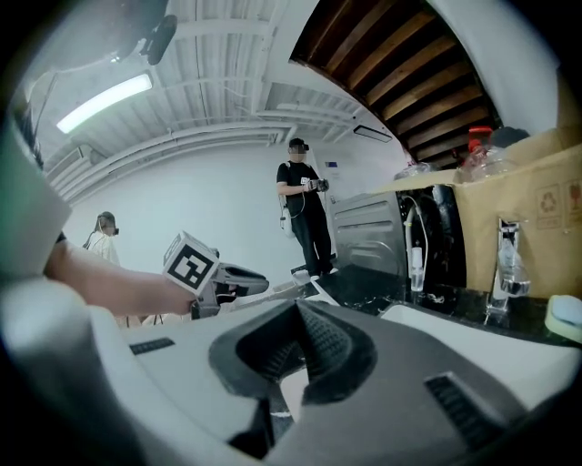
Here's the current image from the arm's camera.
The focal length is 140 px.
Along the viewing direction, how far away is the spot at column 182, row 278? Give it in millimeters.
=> It's 155 millimeters away.
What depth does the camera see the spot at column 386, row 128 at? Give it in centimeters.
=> Roughly 255.3 centimeters from the viewpoint.
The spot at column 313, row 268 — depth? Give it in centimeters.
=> 165.3 centimeters.
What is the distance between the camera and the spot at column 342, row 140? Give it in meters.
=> Roughly 2.751 meters.
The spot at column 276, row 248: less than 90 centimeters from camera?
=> Nope
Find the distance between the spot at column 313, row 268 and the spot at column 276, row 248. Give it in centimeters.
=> They're about 72.0 centimeters apart.
